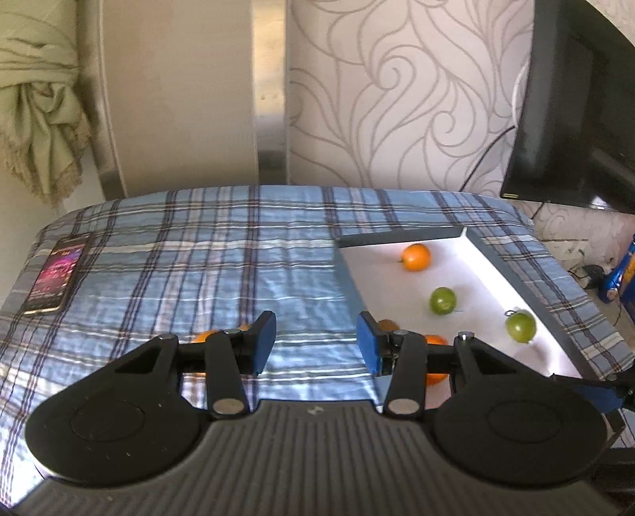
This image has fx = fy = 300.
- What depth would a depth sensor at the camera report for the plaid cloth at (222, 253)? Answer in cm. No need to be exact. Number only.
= 34
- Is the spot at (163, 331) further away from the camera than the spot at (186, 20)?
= No
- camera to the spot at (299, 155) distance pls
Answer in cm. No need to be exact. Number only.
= 56
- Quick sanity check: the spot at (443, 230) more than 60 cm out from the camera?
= No
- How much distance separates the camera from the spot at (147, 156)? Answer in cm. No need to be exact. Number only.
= 47
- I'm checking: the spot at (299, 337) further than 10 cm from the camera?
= Yes
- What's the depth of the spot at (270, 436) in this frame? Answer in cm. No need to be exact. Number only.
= 5
